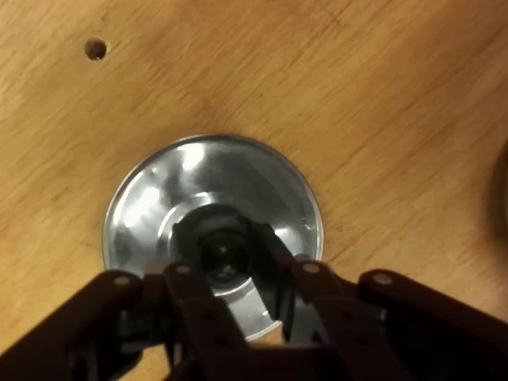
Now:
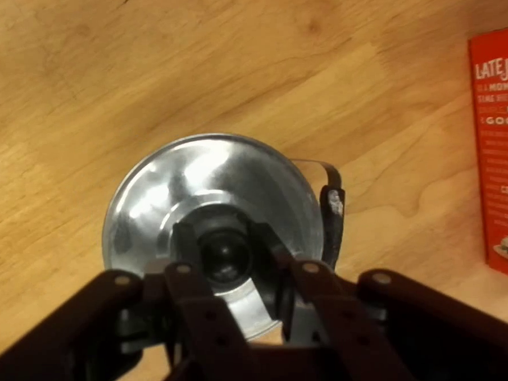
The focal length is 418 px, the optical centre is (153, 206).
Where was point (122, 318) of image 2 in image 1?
on the gripper
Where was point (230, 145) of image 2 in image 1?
moved
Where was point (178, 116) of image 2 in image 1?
out of view
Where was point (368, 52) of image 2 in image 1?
out of view
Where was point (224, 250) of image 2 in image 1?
moved
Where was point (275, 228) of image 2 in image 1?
moved
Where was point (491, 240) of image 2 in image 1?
out of view
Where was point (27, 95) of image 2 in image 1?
[252, 40]
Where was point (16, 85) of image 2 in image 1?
[231, 27]
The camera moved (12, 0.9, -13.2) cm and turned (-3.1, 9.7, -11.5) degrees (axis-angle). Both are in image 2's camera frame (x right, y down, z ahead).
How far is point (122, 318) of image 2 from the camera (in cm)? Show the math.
Match in image 1: it moves with the camera, so can't triangulate
Depth ≈ 11.2 cm
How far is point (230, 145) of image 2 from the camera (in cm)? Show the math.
Match in image 1: it moved, so can't triangulate
Depth ≈ 17.7 cm
